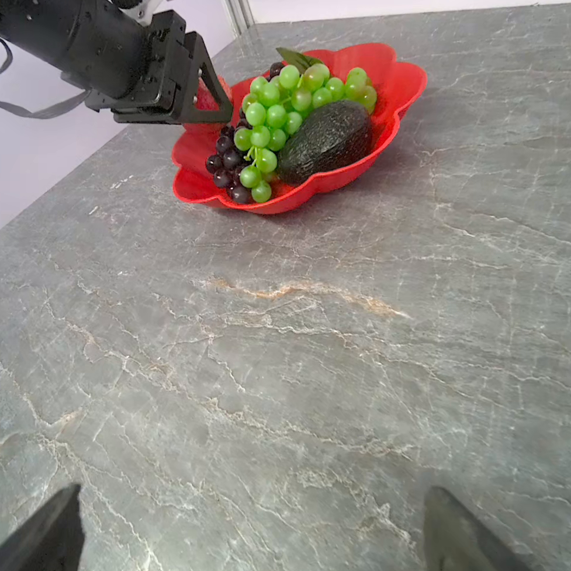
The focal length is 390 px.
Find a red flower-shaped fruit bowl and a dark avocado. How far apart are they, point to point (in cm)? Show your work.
Red flower-shaped fruit bowl: at (398, 78), depth ≈ 37.0 cm
Dark avocado: at (332, 142), depth ≈ 32.8 cm
Offset in the image plane ≈ 10.0 cm
Depth offset = 37.0 - 32.8 = 4.2 cm
Distance = sqrt(offset in the image plane^2 + depth offset^2) = sqrt(10.0^2 + 4.2^2) = 10.8 cm
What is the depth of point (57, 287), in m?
0.448
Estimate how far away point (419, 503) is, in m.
0.197
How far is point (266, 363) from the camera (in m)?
0.280
